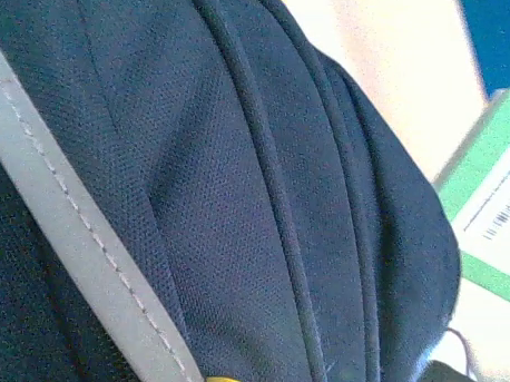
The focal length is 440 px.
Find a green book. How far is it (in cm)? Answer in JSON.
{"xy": [496, 186], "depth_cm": 22.2}
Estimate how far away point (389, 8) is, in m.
0.60
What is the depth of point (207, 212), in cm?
9.6
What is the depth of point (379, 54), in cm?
63.9
